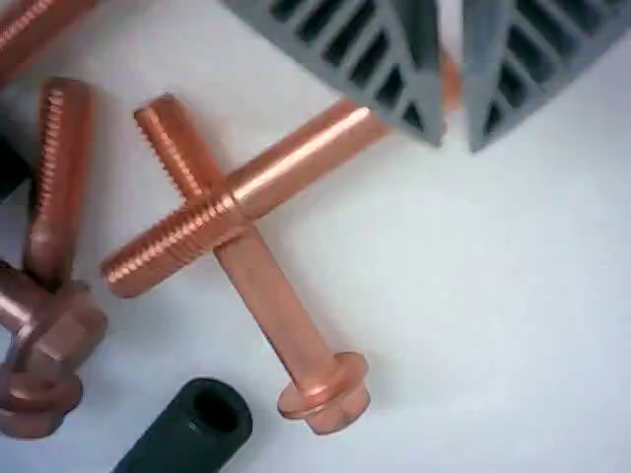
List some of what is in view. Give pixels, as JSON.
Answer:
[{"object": "sleeve", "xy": [188, 429]}]

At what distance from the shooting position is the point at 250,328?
172 millimetres

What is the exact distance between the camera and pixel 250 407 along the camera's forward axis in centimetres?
16.4

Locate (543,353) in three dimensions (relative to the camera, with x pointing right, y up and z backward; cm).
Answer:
(8.5, -4.3, -16.6)

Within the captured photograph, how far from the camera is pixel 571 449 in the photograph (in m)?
0.154

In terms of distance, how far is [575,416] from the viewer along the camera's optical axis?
158mm

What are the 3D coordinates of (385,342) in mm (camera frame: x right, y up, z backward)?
(27, -40, -168)

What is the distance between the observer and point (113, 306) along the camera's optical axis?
0.577 ft

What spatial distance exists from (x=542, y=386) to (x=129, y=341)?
0.509ft

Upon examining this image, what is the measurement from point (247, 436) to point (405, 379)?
0.060 m

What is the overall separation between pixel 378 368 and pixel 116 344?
0.329 ft

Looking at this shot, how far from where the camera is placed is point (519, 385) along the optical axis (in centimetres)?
16.2

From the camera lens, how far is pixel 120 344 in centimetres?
17.2

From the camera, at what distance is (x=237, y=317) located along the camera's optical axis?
6.83 inches
